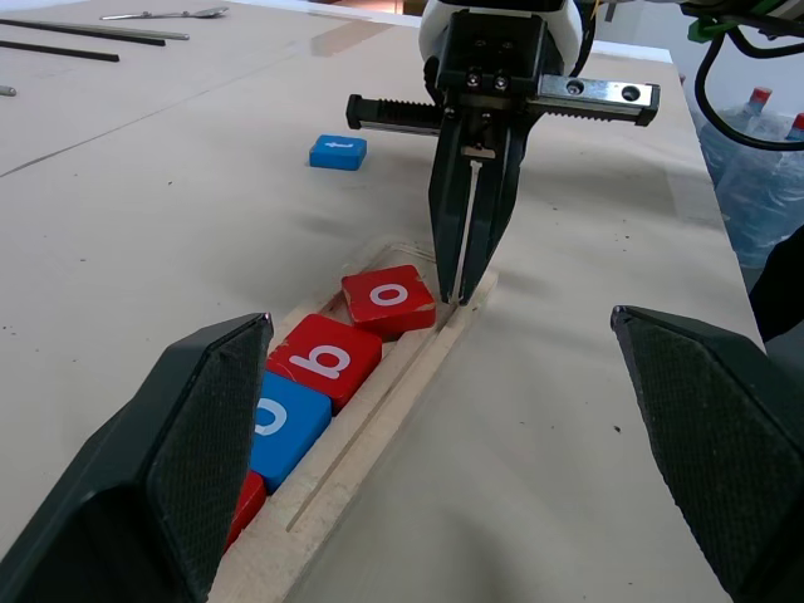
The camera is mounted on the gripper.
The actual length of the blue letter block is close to 3 cm.
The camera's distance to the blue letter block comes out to 30 cm.
